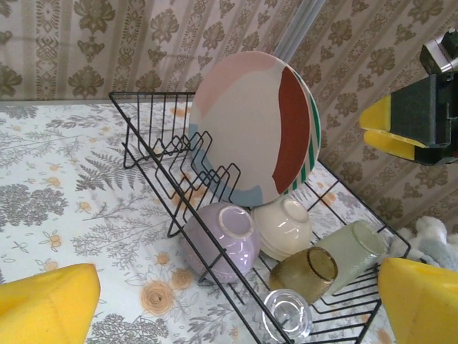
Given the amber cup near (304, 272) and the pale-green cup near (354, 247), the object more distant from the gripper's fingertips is the pale-green cup.
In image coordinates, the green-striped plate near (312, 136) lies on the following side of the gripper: right.
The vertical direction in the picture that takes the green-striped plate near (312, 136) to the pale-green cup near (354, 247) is down.
